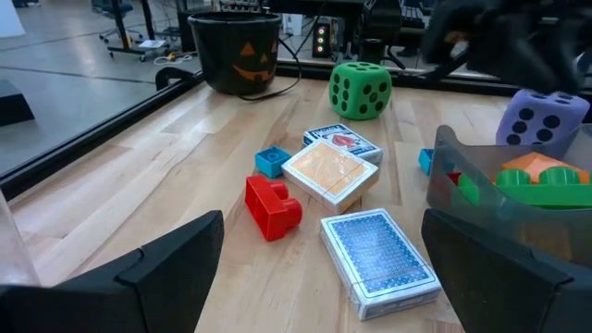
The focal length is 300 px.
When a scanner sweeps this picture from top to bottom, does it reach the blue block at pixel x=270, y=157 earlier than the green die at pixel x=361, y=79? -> no
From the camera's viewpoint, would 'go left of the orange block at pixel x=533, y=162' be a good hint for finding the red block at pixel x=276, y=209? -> yes
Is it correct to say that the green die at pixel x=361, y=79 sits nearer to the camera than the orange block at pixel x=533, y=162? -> no
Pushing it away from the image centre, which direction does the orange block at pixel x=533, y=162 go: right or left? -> right
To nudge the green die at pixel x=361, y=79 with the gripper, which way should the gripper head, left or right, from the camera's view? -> right
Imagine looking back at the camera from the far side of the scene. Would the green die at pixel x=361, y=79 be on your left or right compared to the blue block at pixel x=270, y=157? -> left
